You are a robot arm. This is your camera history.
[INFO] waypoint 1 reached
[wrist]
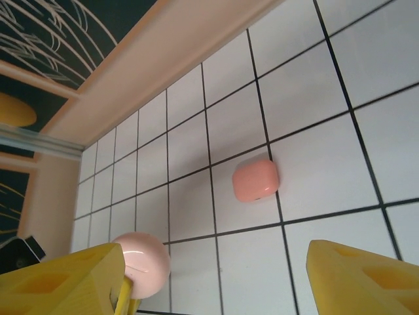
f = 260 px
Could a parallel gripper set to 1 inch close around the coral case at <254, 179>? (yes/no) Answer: No.
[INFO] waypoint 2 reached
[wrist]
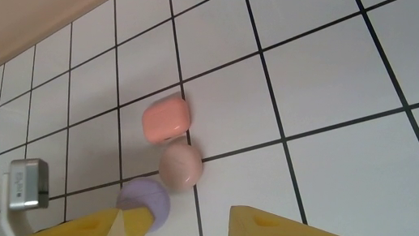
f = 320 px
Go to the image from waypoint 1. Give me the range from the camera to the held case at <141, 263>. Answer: 6.8 inches.
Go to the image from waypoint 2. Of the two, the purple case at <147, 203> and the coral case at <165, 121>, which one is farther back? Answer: The coral case.
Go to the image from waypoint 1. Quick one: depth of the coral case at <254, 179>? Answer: 12.0 inches.
